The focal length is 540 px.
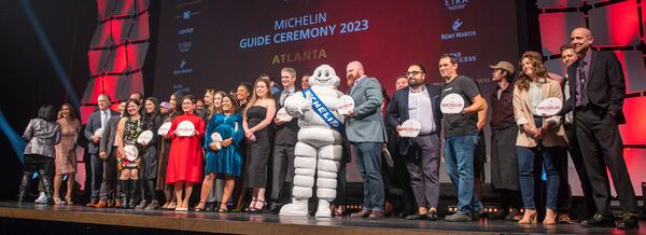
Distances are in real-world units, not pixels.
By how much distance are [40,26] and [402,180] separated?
8.05 metres

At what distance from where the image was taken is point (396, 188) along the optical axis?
19.3 ft

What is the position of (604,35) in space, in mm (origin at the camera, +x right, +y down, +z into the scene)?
(2986, -874, 5711)

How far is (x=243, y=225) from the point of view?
145 inches

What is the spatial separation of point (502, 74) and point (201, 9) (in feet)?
17.2

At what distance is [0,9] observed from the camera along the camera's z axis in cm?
973

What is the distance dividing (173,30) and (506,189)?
6.14 m

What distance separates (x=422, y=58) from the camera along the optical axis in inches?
258

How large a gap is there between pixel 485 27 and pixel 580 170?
100 inches

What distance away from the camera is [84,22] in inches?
404

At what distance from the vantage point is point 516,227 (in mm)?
3469

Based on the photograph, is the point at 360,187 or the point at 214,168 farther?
the point at 360,187

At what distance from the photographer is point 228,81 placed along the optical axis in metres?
8.07

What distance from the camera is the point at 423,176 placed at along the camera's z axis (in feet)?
15.9

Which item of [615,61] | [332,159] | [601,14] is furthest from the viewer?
[601,14]

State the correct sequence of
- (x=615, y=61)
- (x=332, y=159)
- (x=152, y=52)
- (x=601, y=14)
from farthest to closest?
(x=152, y=52), (x=601, y=14), (x=332, y=159), (x=615, y=61)

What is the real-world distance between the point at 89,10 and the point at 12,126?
254cm

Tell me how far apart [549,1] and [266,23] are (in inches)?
151

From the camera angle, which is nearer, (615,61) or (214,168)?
(615,61)

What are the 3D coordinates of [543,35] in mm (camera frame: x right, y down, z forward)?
(2458, -920, 6012)

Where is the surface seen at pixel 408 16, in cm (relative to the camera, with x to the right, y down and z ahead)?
(107, -126, 675)

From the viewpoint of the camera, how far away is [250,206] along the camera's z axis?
568cm

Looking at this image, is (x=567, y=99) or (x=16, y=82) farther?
(x=16, y=82)
